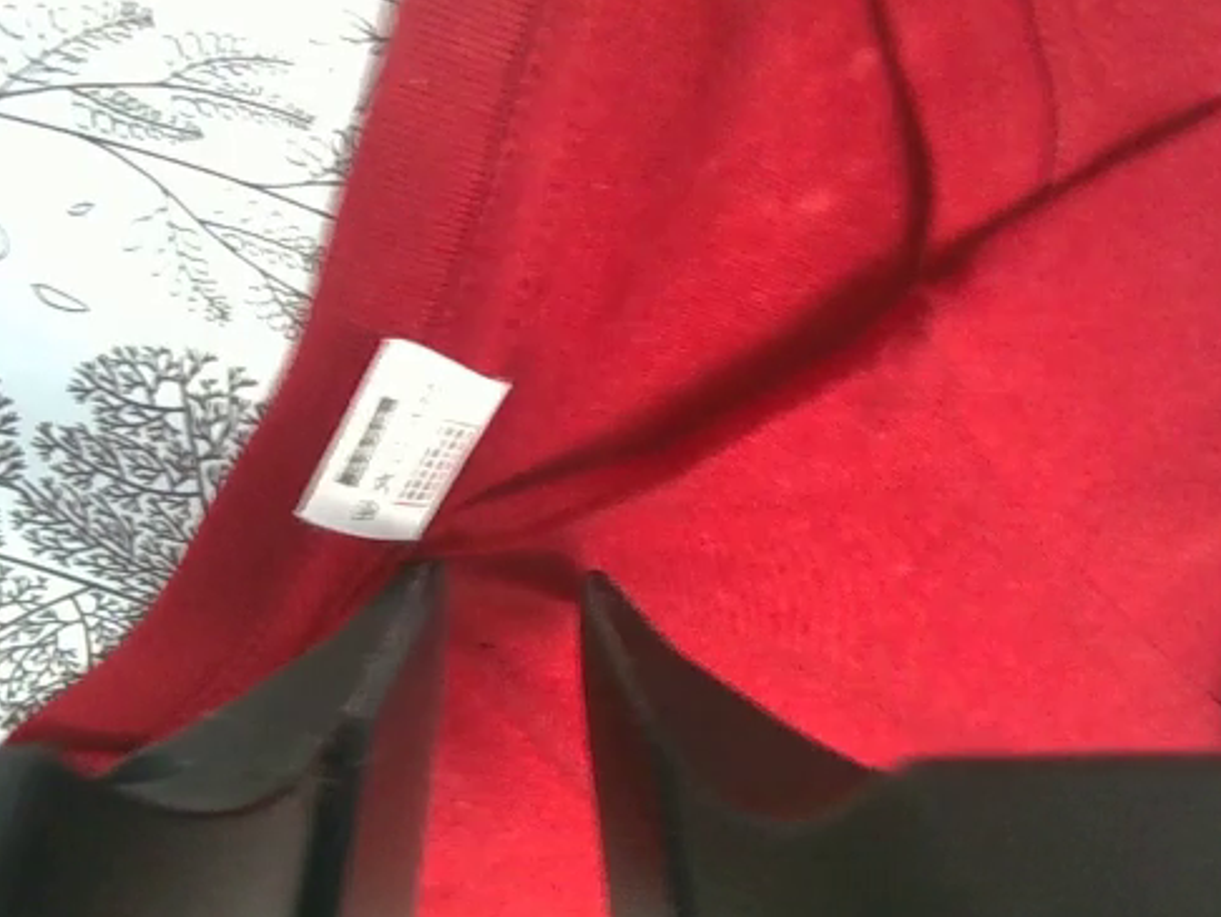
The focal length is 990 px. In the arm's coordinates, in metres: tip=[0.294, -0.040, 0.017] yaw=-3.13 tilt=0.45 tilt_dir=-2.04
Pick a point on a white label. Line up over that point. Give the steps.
White label: pixel (415, 420)
Going straight down, the gripper lands at: (499, 582)
Offset right in the image ≈ -0.013 m
Offset up in the image ≈ 0.030 m
Image right, in the arm's axes = (cos(yaw), sin(yaw)) = (cos(-3.13), sin(-3.13)) = (-1.000, -0.012)
Image up, in the arm's axes = (-sin(yaw), cos(yaw)) = (0.012, -1.000)
Move = offset right × image right + offset up × image up = -0.013 × (-1.000, -0.012) + 0.030 × (0.012, -1.000) = (0.013, -0.030) m
New position = tip + move = (0.294, -0.040) + (0.013, -0.030) = (0.307, -0.070) m
Length of the move = √(0.013² + (-0.030)²) = 0.033 m
Already lined up (within 0.02 m)? 0.033 ≥ 0.02, so no
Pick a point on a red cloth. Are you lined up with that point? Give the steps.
Red cloth: pixel (873, 207)
Going straight down, the gripper lands at: (499, 582)
Offset right in the image ≈ 0.050 m
Offset up in the image ≈ 0.055 m
Image right, in the arm's axes = (cos(yaw), sin(yaw)) = (cos(-3.13), sin(-3.13)) = (-1.000, -0.012)
Image up, in the arm's axes = (-sin(yaw), cos(yaw)) = (0.012, -1.000)
Move = offset right × image right + offset up × image up = 0.050 × (-1.000, -0.012) + 0.055 × (0.012, -1.000) = (-0.049, -0.056) m
New position = tip + move = (0.294, -0.040) + (-0.049, -0.056) = (0.245, -0.096) m
Length of the move = √((-0.049)² + (-0.056)²) = 0.074 m
Lined up (within 0.02 m)? 0.074 ≥ 0.02, so no
